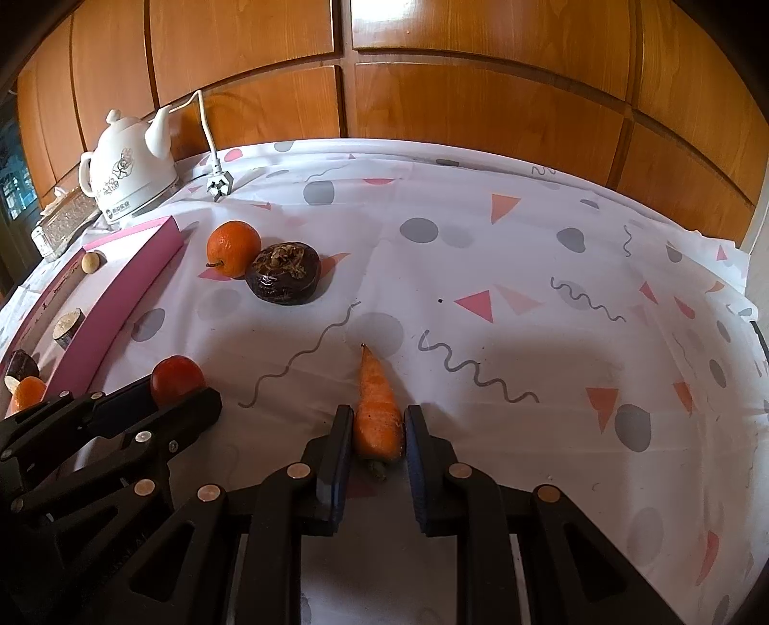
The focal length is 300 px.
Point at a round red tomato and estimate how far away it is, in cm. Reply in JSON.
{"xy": [177, 376], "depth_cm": 11.2}
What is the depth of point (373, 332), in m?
0.155
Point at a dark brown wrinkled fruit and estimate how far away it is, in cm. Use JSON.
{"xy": [284, 274], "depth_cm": 15.8}
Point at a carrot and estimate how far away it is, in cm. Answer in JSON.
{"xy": [378, 426], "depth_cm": 10.7}
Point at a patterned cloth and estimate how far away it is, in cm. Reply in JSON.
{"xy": [575, 337], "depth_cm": 15.2}
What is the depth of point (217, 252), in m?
0.165
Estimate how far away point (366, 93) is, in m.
0.287
